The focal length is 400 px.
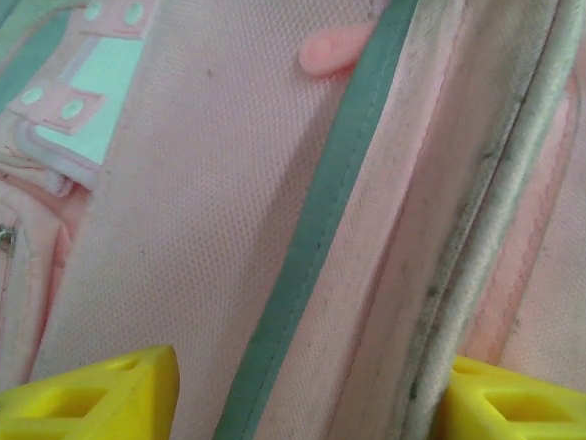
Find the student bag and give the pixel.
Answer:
(197, 201)

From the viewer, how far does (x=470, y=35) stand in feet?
0.310

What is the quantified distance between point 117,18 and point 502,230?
20.7 cm

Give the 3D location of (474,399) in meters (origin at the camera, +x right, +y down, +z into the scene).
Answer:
(0.031, 0.031, 0.067)

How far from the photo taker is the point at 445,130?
0.098 meters

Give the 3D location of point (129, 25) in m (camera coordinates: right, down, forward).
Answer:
(-0.081, -0.097, 0.194)

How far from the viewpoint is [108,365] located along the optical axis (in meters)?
0.080

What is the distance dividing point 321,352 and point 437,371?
35 millimetres

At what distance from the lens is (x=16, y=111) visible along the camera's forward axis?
7.99 inches

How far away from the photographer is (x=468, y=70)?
9.2 cm

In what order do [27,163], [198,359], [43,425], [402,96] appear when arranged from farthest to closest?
[27,163], [198,359], [402,96], [43,425]

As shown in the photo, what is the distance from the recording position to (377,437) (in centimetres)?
8.8

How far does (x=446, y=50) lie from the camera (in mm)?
98

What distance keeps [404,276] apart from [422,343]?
0.018 metres

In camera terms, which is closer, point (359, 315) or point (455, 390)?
point (455, 390)

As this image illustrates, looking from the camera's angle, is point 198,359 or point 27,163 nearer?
point 198,359

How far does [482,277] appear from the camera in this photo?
81 mm
